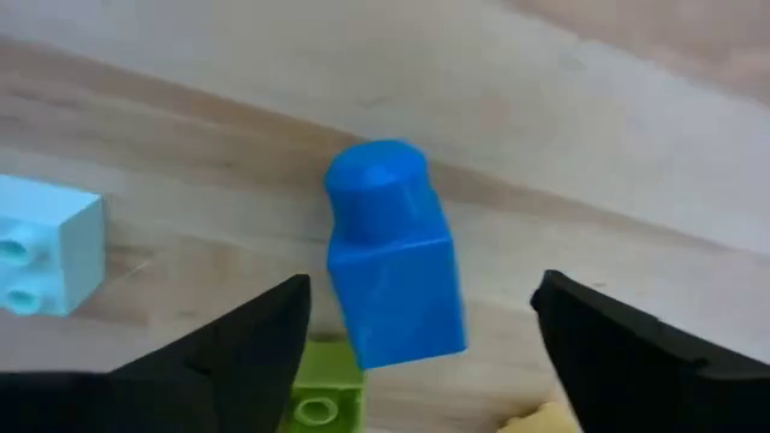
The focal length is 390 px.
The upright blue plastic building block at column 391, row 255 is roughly 3.0 centimeters across.
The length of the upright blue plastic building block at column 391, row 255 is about 5.8 centimeters.
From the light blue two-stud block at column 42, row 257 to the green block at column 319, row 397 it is 9.0 centimeters.
